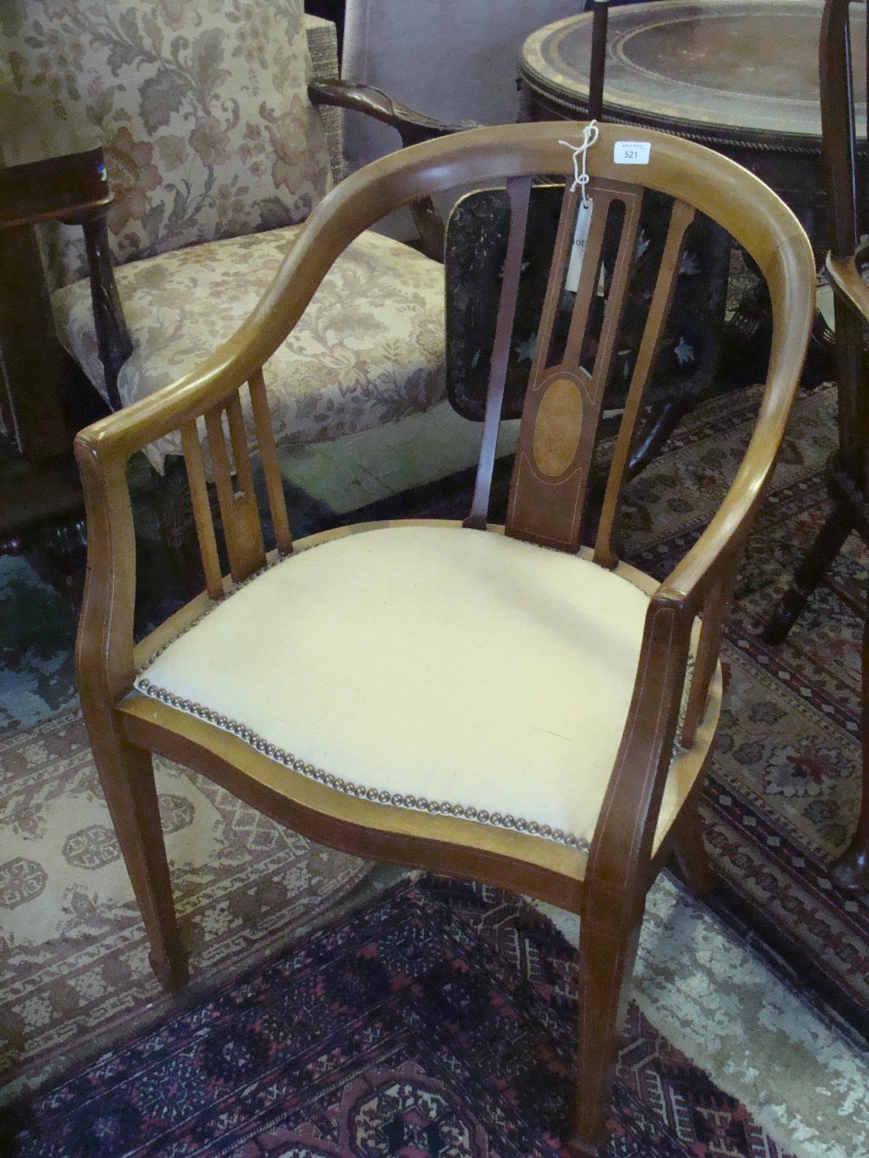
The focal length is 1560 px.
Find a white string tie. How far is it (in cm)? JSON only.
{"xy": [580, 153], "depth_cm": 149.1}
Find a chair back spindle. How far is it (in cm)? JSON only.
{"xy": [643, 379], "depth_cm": 149.4}
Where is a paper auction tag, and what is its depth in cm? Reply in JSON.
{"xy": [579, 246], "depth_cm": 153.2}
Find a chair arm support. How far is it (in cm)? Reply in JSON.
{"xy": [643, 748], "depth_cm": 126.2}
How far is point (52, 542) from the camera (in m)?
1.943
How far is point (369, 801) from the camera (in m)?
1.346
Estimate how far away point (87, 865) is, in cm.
179.5
